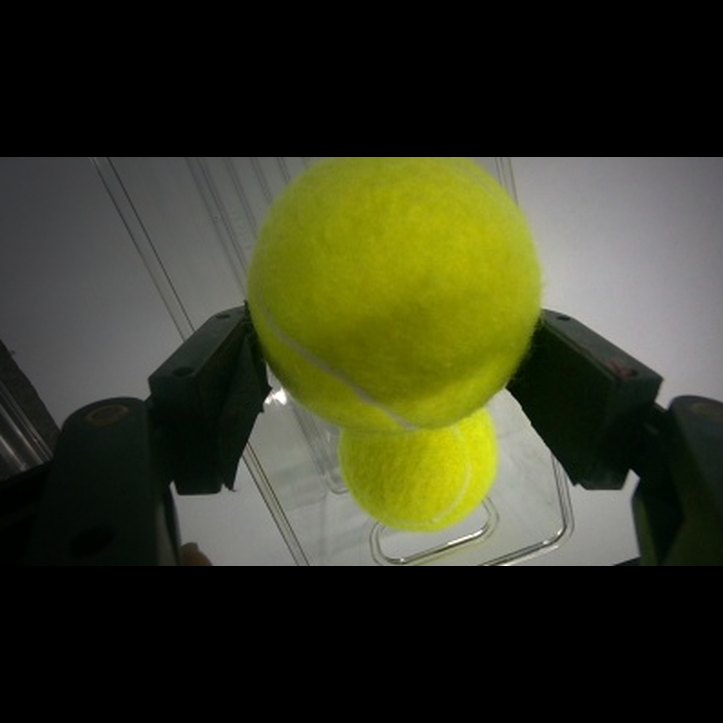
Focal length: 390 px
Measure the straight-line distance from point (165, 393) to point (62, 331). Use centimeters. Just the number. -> 15.0
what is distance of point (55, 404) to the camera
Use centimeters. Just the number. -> 18.7
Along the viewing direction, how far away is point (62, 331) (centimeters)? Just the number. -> 17.7
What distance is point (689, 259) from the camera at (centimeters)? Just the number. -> 19.4
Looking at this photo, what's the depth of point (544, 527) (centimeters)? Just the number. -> 24.1
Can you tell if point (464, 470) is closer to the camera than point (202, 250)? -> yep
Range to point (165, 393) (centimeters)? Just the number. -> 6.7
